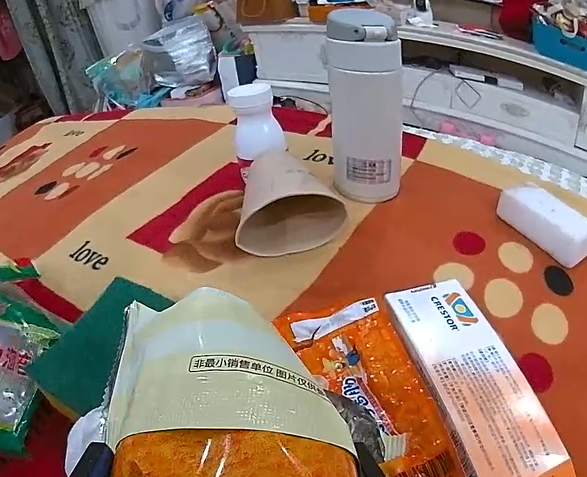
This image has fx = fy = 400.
Q: Please tell me the depth of the small white bottle @ (256, 128) as seen from the camera. Tell me briefly.
A: Roughly 0.360 meters.
Q: Where along the depth axis is the spot at pixel (442, 130), counting from the camera? Tell me briefly.
A: About 1.629 meters from the camera.
Q: How far from the camera would you say the flask @ (366, 105) is? Tell me briefly.
A: 0.324 meters.
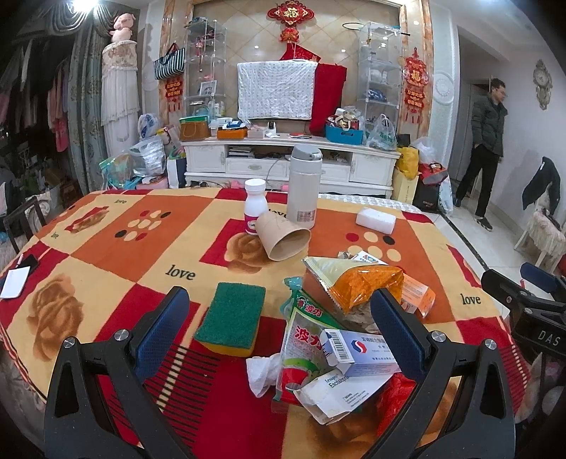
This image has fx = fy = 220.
Q: Please tell me the depth of the tall thermos @ (304, 185) as seen from the camera. Tell me briefly.
A: Roughly 0.414 meters.
Q: Where along the depth axis is the white tissue @ (261, 370), counting from the camera? Tell me briefly.
A: About 0.179 meters from the camera.
Q: How far from the camera would you say the white pill bottle @ (255, 204) is? Tell me briefly.
A: 0.414 meters.
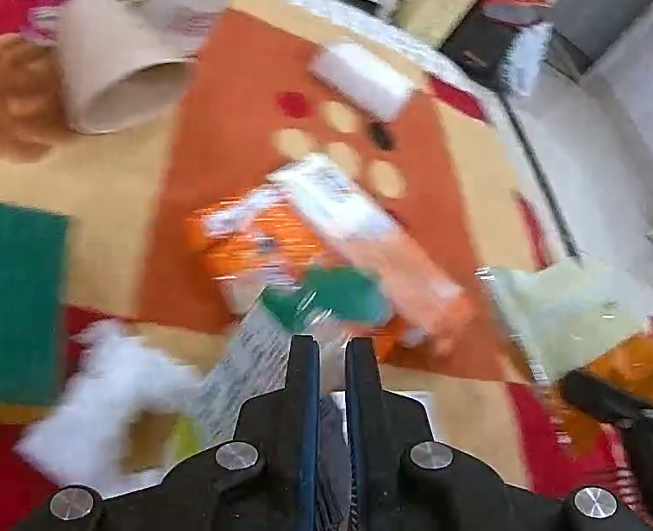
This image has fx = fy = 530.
Q: Please tell me the depth of the box @ (362, 224) as seen from the camera. Tell me briefly.
A: Roughly 0.339 meters.
Q: Where along the depth axis is the orange packet @ (250, 242), counting from the camera? Tell me briefly.
A: About 0.295 meters from the camera.
Q: How far from the camera would you say the spot at pixel (187, 97) is? Tell me briefly.
A: 0.360 meters.
